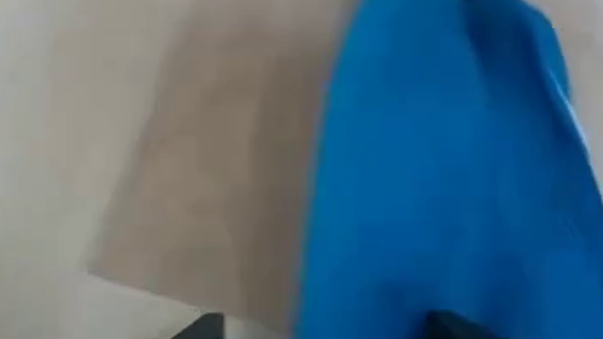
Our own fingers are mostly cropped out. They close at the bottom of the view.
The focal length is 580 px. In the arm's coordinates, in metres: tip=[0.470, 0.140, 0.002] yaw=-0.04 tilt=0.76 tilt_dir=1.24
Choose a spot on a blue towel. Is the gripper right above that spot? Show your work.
Blue towel: at (459, 222)
Going straight down, the gripper lands at: (316, 333)
Gap right in the picture: about 0.034 m
Gap up in the picture: about 0.026 m
Picture right, in the arm's axes = (cos(yaw), sin(yaw)) = (cos(-0.04), sin(-0.04)) = (0.999, -0.040)
Picture up, in the arm's axes = (-sin(yaw), cos(yaw)) = (0.040, 0.999)
Move = gap right * picture right + gap up * picture up = 0.034 * (0.999, -0.040) + 0.026 * (0.040, 0.999) = (0.035, 0.025) m
Goal = tip + move = (0.470, 0.140) + (0.035, 0.025) = (0.505, 0.165) m
Distance to move = sqrt(0.035^2 + 0.025^2) = 0.043 m
Lined up (within 0.02 m)? 0.043 >= 0.02, so no
